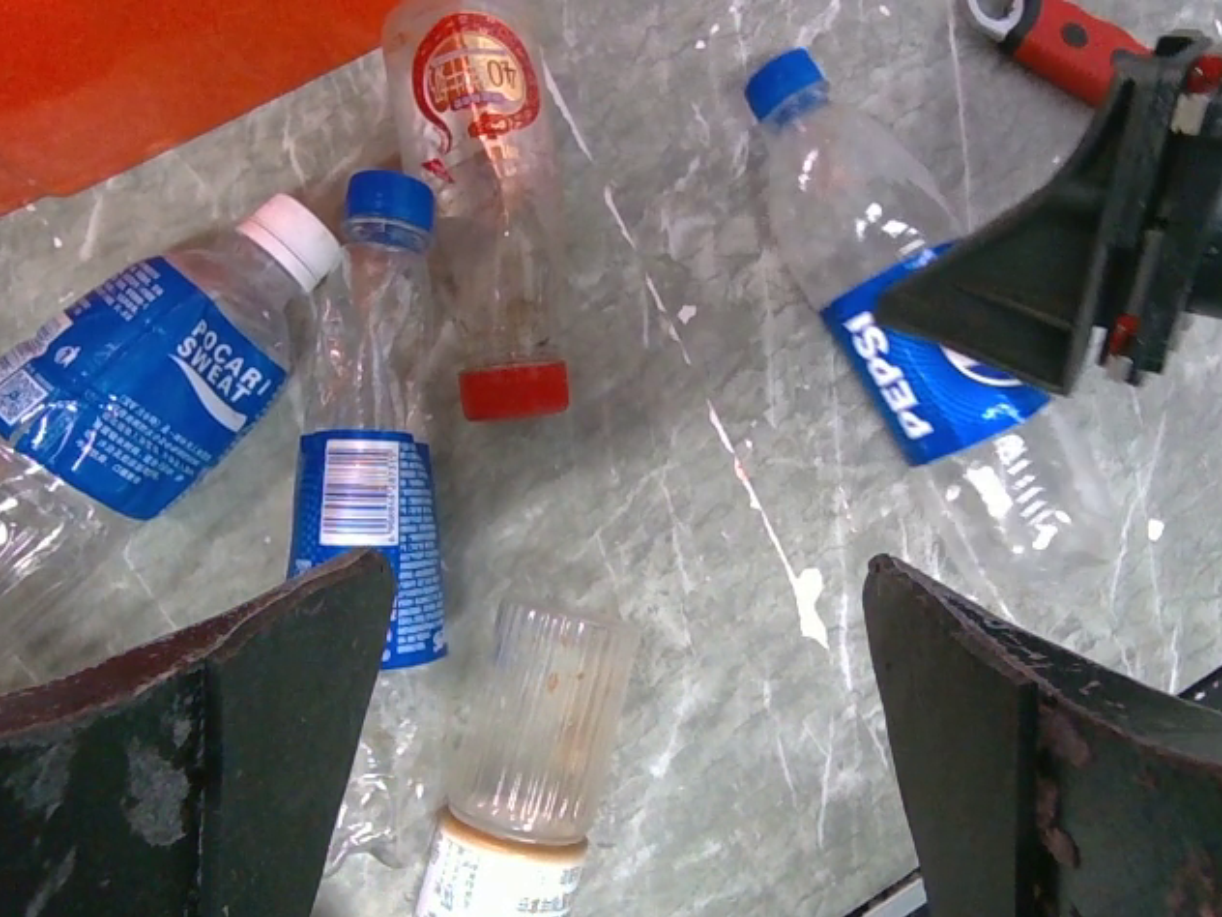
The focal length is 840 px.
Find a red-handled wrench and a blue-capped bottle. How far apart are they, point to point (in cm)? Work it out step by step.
Red-handled wrench: at (1068, 57), depth ≈ 38.8 cm
Blue-capped bottle: at (863, 221), depth ≈ 37.1 cm
Difference in the image plane ≈ 13.1 cm
Depth difference = 38.8 - 37.1 = 1.7 cm
Straight-line distance = sqrt(difference in the image plane^2 + depth difference^2) = sqrt(13.1^2 + 1.7^2) = 13.2 cm
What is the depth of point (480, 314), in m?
0.32
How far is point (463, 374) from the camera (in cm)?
30.7
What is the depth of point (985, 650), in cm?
9.6
